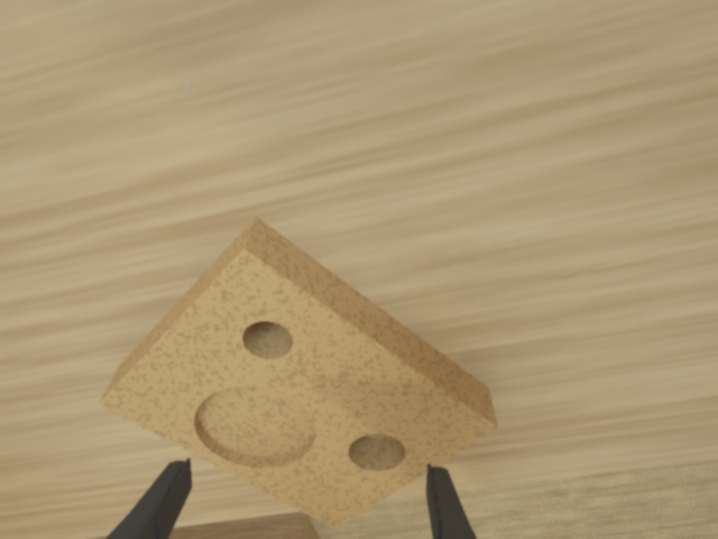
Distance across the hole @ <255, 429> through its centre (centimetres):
3.7 centimetres
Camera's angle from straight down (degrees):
34 deg
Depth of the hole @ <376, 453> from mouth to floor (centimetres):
1.3 centimetres
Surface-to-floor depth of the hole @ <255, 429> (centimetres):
0.5 centimetres
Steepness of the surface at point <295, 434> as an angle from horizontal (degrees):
0 deg
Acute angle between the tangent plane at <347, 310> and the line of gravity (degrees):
0 deg
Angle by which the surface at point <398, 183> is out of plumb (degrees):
90 deg
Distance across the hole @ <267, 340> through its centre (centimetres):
1.4 centimetres
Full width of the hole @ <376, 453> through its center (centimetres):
1.8 centimetres
